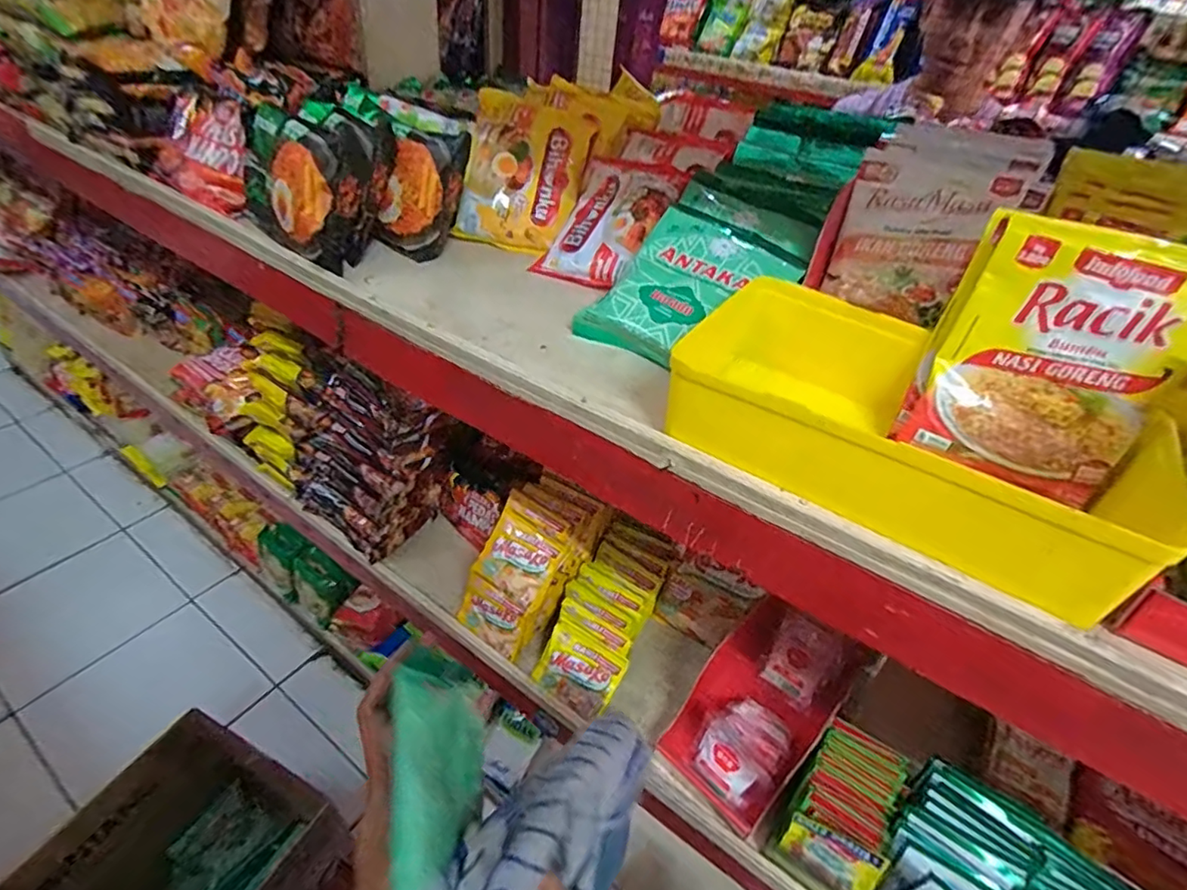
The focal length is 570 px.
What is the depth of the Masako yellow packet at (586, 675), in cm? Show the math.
Edges: (544, 647), (613, 694)
Physical span ≈ 8.8 cm
Span in pixels = √((613 - 544)² + (694 - 647)²) = 83 px
Depth = focal length × physical span / span in pixels = 570 × 8.8 / 83 = 60.4 cm
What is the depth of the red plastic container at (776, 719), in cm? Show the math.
Edges: (817, 620), (700, 791)
Physical span ≈ 21.6 cm
Span in pixels = √((817 - 700)² + (791 - 620)²) = 207 px
Depth = focal length × physical span / span in pixels = 570 × 21.6 / 207 = 59.5 cm
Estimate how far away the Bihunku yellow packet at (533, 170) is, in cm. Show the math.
Edges: (539, 100), (507, 250)
Physical span ≈ 14.2 cm
Span in pixels = √((539 - 507)² + (250 - 100)²) = 153 px
Depth = focal length × physical span / span in pixels = 570 × 14.2 / 153 = 52.9 cm
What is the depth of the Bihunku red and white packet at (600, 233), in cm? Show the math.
Edges: (529, 270), (690, 175)
Physical span ≈ 16.5 cm
Span in pixels = √((690 - 529)² + (270 - 175)²) = 187 px
Depth = focal length × physical span / span in pixels = 570 × 16.5 / 187 = 50.3 cm
